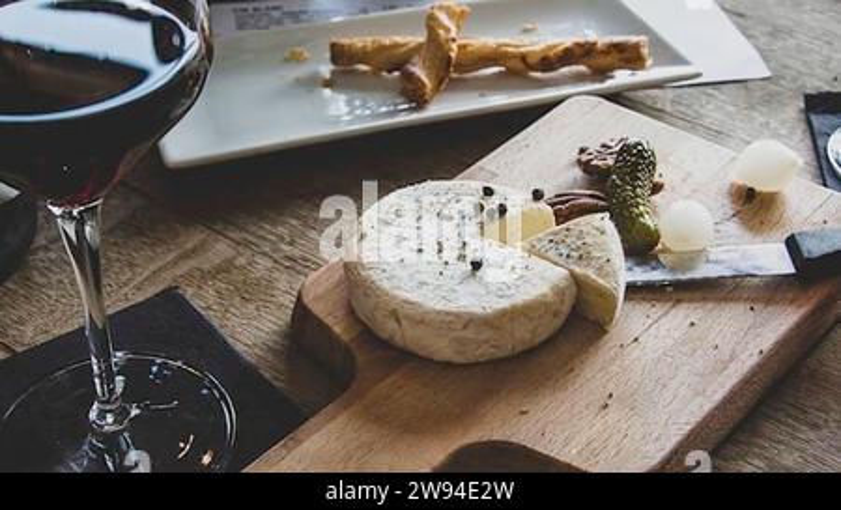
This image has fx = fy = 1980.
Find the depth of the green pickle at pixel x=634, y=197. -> Approx. 36.2 inches.
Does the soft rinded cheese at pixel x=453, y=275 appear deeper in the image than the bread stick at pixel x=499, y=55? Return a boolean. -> False
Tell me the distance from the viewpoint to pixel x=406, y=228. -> Approx. 35.1 inches.
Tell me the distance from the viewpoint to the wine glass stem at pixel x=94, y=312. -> Approx. 32.6 inches.
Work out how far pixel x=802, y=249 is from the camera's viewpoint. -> Approx. 35.2 inches.
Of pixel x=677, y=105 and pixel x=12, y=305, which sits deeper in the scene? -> Pixel x=677, y=105.
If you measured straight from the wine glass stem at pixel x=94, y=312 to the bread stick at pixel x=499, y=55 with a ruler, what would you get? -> Approx. 12.6 inches.
